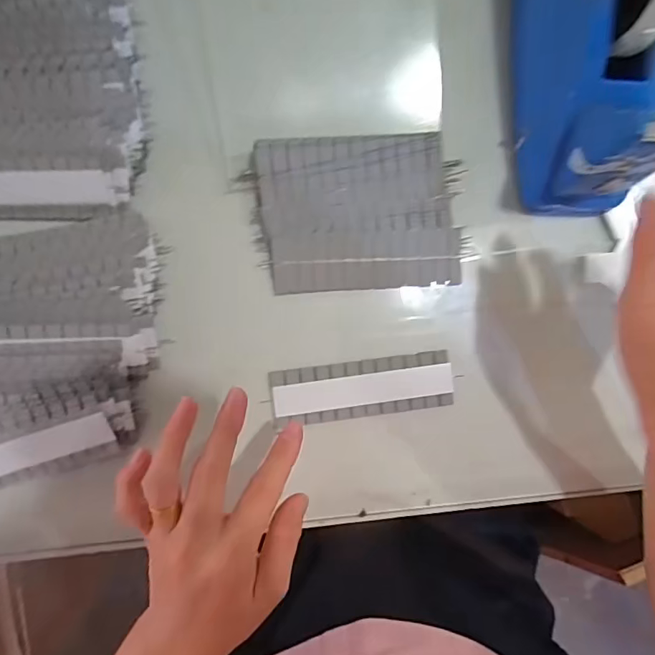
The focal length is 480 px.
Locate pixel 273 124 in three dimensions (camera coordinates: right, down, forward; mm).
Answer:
(-39, -145, 345)

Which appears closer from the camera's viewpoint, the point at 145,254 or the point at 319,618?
the point at 145,254

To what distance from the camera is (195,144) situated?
0.33 m

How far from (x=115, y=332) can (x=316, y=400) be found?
0.14 m

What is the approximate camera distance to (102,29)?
12.16 inches

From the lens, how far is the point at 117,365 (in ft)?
1.02

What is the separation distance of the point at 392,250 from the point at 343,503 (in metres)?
0.18

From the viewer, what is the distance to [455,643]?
38.2 centimetres

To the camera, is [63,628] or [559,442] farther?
[63,628]

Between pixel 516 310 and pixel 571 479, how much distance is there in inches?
5.01

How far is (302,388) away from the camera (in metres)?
0.33

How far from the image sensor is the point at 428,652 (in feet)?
1.21

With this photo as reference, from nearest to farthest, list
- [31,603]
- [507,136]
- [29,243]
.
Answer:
[29,243], [507,136], [31,603]

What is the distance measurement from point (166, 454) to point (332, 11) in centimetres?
31.9

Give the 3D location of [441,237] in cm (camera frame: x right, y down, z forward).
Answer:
(7.9, -6.3, 33.6)

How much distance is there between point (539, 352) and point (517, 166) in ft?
0.44

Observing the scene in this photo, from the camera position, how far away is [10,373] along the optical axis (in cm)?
30.2

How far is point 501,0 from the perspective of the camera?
1.144 feet

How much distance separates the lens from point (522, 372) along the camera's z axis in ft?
1.15

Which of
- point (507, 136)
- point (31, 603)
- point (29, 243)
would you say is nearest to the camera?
point (29, 243)

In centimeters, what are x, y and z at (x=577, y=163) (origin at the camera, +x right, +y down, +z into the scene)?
(15.3, -10.0, 29.4)

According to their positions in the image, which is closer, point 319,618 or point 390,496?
point 390,496

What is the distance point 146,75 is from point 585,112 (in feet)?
0.93
